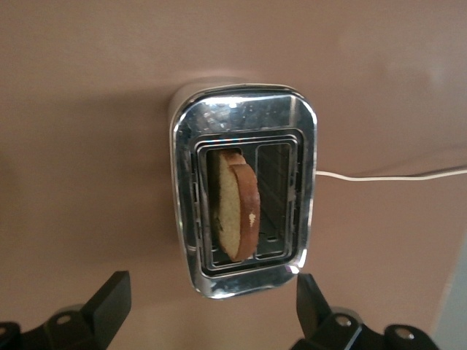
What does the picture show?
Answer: A shiny metal toaster with a slice of bread in one slot sits on a brown surface, with a white cord to its right and black gripper fingers at the bottom edge.
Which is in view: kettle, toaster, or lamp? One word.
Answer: Toaster
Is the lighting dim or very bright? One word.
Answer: Dim
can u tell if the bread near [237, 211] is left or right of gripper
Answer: right
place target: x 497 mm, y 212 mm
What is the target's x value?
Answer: 497 mm
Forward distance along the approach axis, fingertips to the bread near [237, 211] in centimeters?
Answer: 9.3 cm
